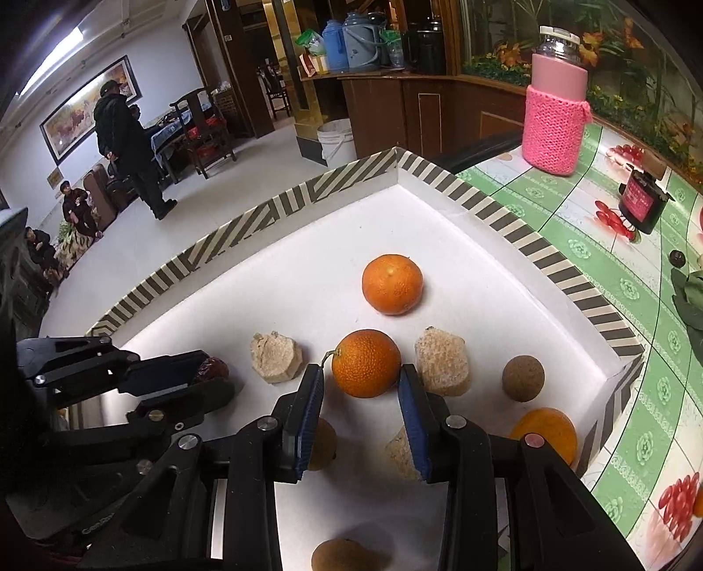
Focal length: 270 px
Query: How much is the distance from the point at x=180, y=384 to the point at x=343, y=305 in mm? Leave out the unit.
Result: 107
Query: What depth would a depth sensor at the camera report for the point at x=343, y=305 in mm? Leave out the unit.
Result: 156
Query: Which one is farther, camera-wise: the point at x=200, y=463 or the point at x=289, y=351?
Result: point at x=289, y=351
Query: How far from the camera would you say the point at x=332, y=523 is in mm? Leave out the unit.
Result: 91
Query: the depth at the point at x=520, y=478 in mm? Leave out the unit.
Result: 53
